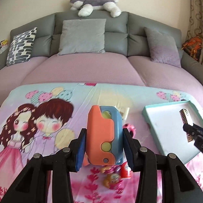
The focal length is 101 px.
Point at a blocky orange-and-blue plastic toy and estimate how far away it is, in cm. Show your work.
Position in the image: (102, 136)
Opposite edges: (86, 134), (122, 136)
Size in the image = √((122 − 86)² + (136 − 134)²) = 36 px
Real size ≈ 3.8 cm
Depth = focal length × real size / size in the image = 101 × 3.8 / 36 = 10.7 cm
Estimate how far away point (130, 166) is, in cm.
6.8
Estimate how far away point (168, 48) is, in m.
0.707
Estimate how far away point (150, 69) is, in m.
0.627
